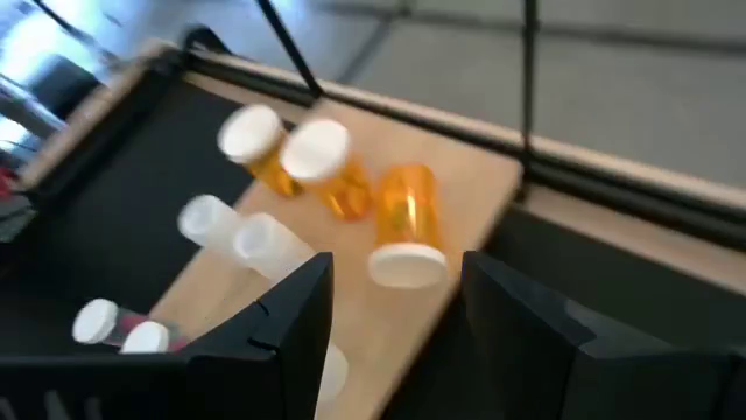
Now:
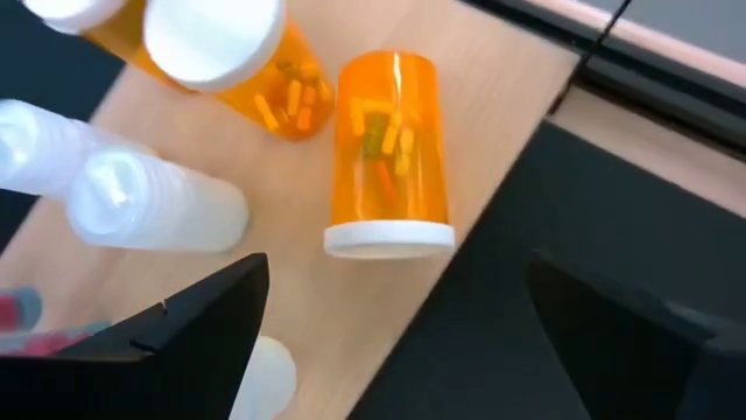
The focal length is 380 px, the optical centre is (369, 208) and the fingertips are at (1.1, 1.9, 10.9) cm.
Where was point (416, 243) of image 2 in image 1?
[420, 256]
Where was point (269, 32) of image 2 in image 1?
[343, 155]
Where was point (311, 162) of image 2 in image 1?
[361, 235]
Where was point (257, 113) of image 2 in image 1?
[330, 205]
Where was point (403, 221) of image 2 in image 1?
[414, 244]
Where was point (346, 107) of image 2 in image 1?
[382, 195]
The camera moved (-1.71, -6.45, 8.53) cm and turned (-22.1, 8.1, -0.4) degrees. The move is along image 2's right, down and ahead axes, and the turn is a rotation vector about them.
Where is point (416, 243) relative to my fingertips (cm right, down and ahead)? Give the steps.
In image 1: (420, 256)
Lens distortion: small
Without the rotation = (420, 256) rotated by (22.1, -8.1, 0.4) degrees = (366, 107)
Parallax in y = 107 - 243 = -136 px
Pixels from centre = 107 - 208 = -101 px
Depth = (focal length * move down - pixels from centre * move ahead) / parallax = (380 * (-6.45) - (-101) * 8.53) / (-136) = (-2451 - (-861.53)) / (-136) = -1589.47 / (-136) = 11.7 cm
Right of the camera = (x - centre x) * depth / focal length = (416 - 369) * 11.7 / 380 = 1.4 cm
Down from the camera = (y - centre y) * depth / focal length = (243 - 208) * 11.7 / 380 = 1.1 cm
Offset = (right, down, depth) - fingertips = (1.4, 1.1, 11.7) - (1.1, 1.9, 10.9) = (0.3, -0.8, 0.8) cm
Between the fingers? maybe
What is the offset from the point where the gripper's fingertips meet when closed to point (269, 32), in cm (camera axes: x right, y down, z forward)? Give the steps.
In image 1: (343, 155)
Lens distortion: small
Without the rotation = (343, 155) rotated by (22.1, -8.1, 0.4) degrees = (280, -16)
Parallax in y = -16 - 32 = -48 px
Pixels from centre = -16 - 208 = -224 px
Depth = (focal length * move down - pixels from centre * move ahead) / parallax = (380 * (-6.45) - (-224) * 8.53) / (-48) = (-2451 - (-1910.72)) / (-48) = -540.28 / (-48) = 11.3 cm
Right of the camera = (x - centre x) * depth / focal length = (269 - 369) * 11.3 / 380 = -3.0 cm
Down from the camera = (y - centre y) * depth / focal length = (32 - 208) * 11.3 / 380 = -5.2 cm
Offset = (right, down, depth) - fingertips = (-3.0, -5.2, 11.3) - (1.1, 1.9, 10.9) = (-4.1, -7.1, 0.4) cm
Between the fingers? no
